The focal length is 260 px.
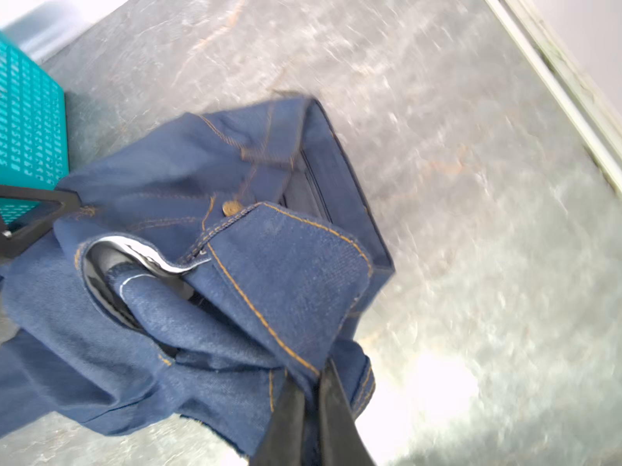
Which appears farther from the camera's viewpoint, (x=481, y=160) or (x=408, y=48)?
(x=408, y=48)

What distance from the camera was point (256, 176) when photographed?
259 millimetres

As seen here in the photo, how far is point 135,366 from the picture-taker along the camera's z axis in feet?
0.768

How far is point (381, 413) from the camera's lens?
241mm

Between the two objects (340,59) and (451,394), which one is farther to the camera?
(340,59)

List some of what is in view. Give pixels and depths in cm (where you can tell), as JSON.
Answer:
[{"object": "teal basket", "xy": [18, 120], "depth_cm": 31.5}, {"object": "brass button", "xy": [231, 207]}, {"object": "aluminium rail", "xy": [601, 150], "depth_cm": 22.5}, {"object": "waistband", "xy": [313, 377], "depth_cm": 8.4}]

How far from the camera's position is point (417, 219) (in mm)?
253

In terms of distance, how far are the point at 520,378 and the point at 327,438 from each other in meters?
0.240

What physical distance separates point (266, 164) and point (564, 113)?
27.8 cm

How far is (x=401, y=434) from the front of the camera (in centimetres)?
23.5

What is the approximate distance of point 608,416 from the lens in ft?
0.669

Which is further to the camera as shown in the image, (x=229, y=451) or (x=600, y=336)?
(x=229, y=451)

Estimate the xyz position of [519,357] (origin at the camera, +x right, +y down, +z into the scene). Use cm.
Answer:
(17.3, 9.7, 22.1)

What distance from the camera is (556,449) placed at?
0.686ft

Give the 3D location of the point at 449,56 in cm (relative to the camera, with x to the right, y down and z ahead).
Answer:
(14.2, -17.1, 26.5)

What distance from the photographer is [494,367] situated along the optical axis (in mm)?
225

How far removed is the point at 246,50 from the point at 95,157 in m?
0.258

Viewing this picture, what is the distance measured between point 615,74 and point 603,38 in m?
0.032
